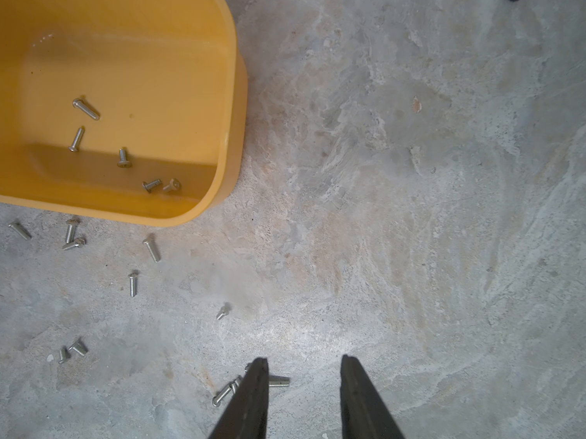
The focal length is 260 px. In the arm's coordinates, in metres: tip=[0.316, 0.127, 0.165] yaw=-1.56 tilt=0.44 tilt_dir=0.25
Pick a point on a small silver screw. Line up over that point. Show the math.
Small silver screw: at (125, 162)
Spot straight below the gripper: (324, 271)
Offset right in the picture ≈ -0.194 m
Offset up in the picture ≈ 0.095 m
Picture right, in the arm's axes = (cos(yaw), sin(yaw)) = (cos(-1.56), sin(-1.56)) = (0.011, -1.000)
Picture up, in the arm's axes = (-sin(yaw), cos(yaw)) = (1.000, 0.011)
Move = offset right · picture right + offset up · picture up = -0.194 · (0.011, -1.000) + 0.095 · (1.000, 0.011) = (0.093, 0.195) m
New position = tip + move = (0.316, 0.127) + (0.093, 0.195) = (0.409, 0.322) m
Length of the move = √(0.093² + 0.195²) = 0.216 m
Lined up before the move (within 0.02 m)? 0.216 ≥ 0.02, so no
